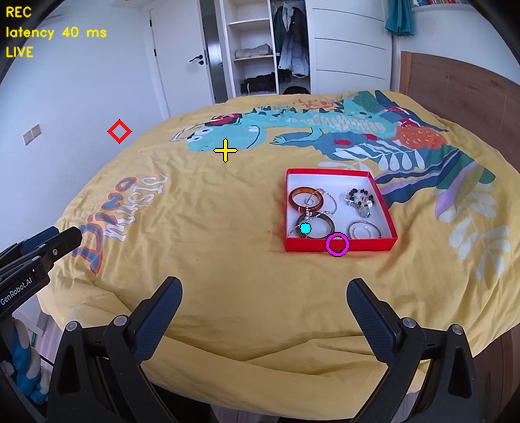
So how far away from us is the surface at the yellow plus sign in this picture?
64.5 centimeters.

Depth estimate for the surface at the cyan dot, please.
37.1 centimeters.

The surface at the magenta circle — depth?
31.6 centimeters.

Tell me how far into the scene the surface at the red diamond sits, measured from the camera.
150.1 centimeters.

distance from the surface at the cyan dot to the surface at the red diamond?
215.3 centimeters.

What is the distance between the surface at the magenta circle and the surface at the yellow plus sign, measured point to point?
50.2 centimeters.

